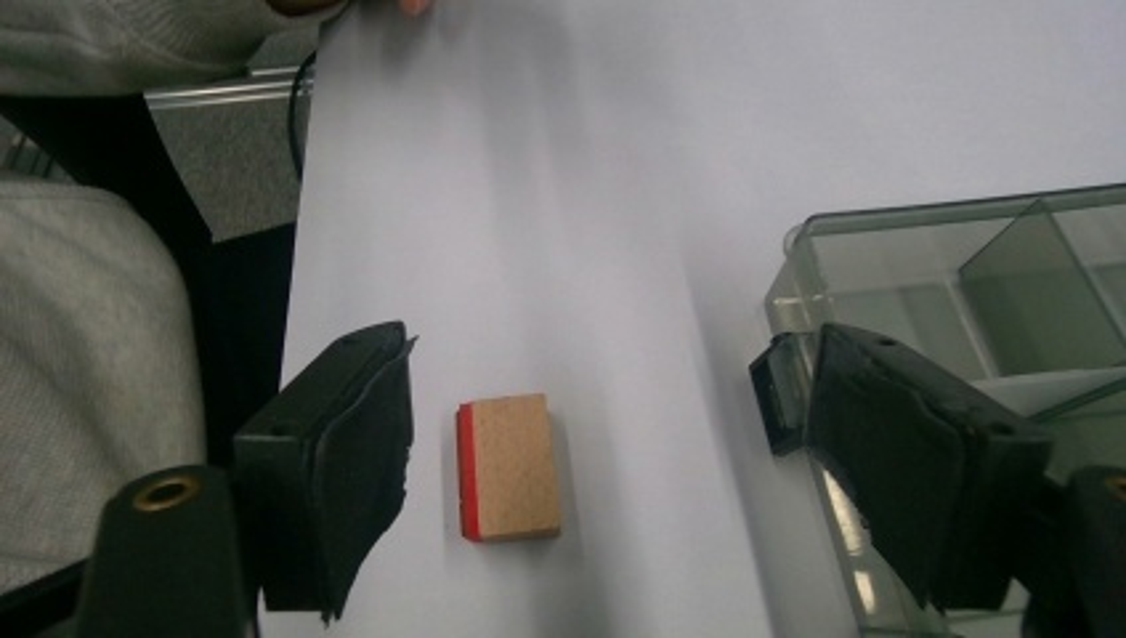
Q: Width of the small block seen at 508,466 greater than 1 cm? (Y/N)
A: Y.
